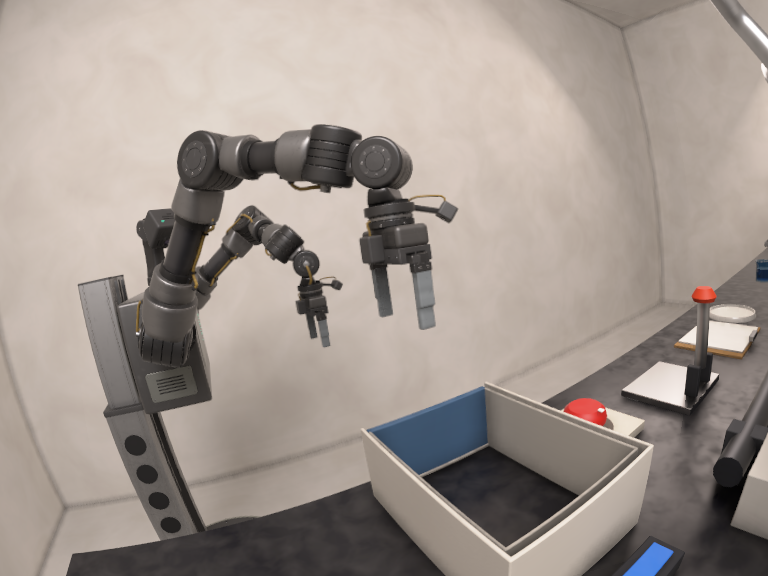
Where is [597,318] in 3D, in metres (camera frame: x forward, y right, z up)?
(3.331, 2.013, -0.288)

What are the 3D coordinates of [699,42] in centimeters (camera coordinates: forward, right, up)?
(268.1, 341.5, 265.8)

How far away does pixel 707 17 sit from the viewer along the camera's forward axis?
2.462m

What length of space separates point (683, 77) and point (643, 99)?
619mm

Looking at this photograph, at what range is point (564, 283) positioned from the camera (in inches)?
120.66

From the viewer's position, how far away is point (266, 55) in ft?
6.270

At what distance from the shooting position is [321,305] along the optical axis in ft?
3.300

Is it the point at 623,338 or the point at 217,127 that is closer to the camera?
the point at 217,127

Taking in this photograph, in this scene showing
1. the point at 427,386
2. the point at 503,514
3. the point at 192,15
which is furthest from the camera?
the point at 427,386

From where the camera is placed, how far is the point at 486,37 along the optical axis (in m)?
2.574

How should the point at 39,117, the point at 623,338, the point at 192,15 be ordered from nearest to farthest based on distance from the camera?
the point at 39,117 → the point at 192,15 → the point at 623,338

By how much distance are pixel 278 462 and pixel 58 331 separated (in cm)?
145.2

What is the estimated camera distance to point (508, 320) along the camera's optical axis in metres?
2.799

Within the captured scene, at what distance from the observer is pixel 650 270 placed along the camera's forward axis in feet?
12.456

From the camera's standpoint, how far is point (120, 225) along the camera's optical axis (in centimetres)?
166.9

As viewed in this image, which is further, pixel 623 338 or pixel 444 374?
pixel 623 338

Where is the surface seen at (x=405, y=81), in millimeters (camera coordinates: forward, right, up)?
(2302, 139, 1335)

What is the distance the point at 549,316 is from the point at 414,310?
1.291 meters

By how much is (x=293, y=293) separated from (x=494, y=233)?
1.459 metres

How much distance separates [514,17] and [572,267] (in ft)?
7.362

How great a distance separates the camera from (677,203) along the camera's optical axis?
3.565 metres

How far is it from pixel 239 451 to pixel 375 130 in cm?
204.7

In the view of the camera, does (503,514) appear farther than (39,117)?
No
